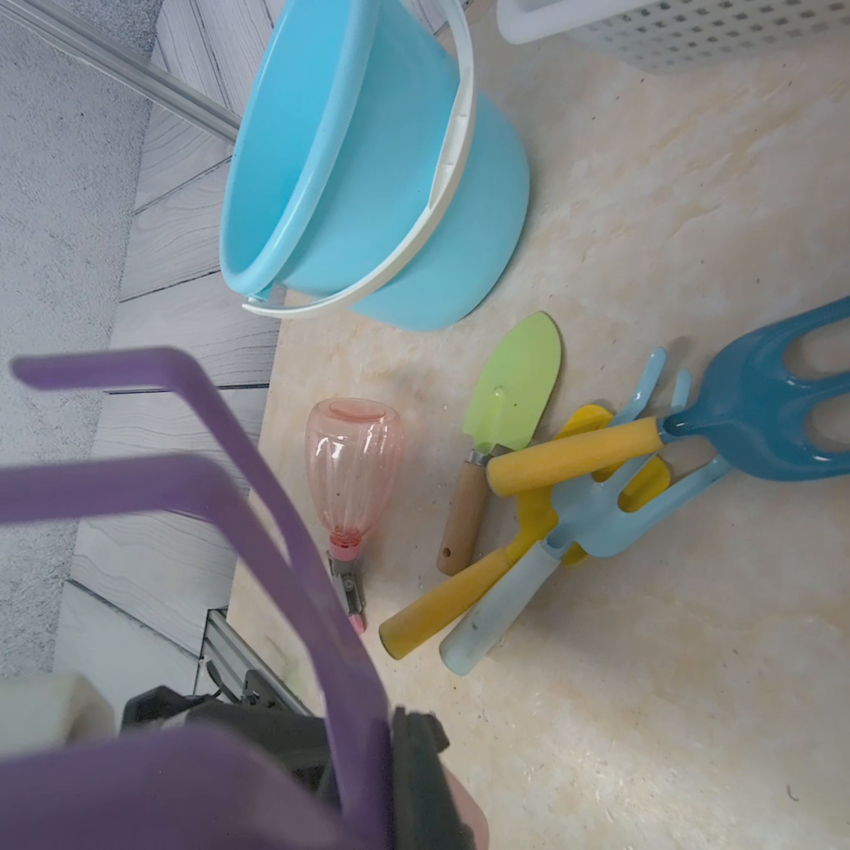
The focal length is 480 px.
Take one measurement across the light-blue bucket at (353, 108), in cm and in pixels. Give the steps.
Real span ≈ 22.9 cm
Edge pixels: (237, 144), (528, 175)
Apparent span = sqrt((528 - 237)^2 + (175 - 144)^2) = 293 px
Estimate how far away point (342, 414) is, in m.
0.393
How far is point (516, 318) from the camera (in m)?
0.349
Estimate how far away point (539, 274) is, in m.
0.338
